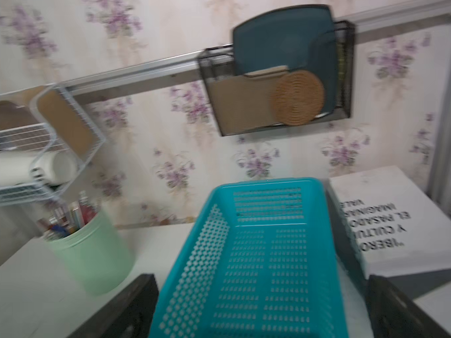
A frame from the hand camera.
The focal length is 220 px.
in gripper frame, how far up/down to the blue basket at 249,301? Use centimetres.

Move 30.8 cm down.

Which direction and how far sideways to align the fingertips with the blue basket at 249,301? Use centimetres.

It's 1.6 cm left.

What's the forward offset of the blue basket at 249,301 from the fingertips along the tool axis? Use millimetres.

Roughly 193 mm.

